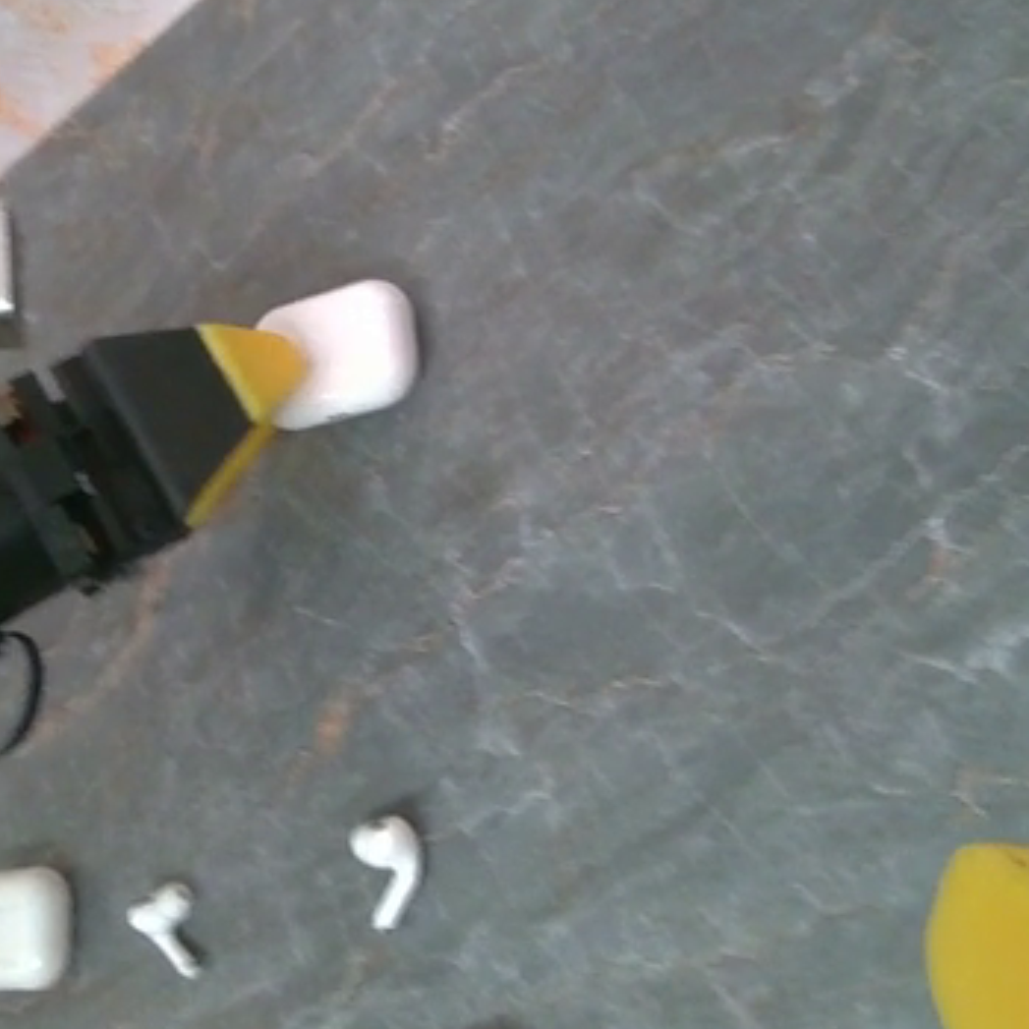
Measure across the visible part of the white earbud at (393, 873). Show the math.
Real span: about 2.8 cm
Endpoints: (378, 818), (403, 909)
Span in pixels = sqrt((403 - 378)^2 + (909 - 818)^2) = 94 px
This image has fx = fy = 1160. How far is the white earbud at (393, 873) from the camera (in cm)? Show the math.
Depth = focal length * real span / span in pixels = 1160 * 2.8 / 94 = 34.6 cm
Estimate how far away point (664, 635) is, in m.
0.308
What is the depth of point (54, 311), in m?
0.558
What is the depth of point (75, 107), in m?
0.618
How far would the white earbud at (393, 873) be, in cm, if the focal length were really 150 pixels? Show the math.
Depth = focal length * real span / span in pixels = 150 * 2.8 / 94 = 4.5 cm
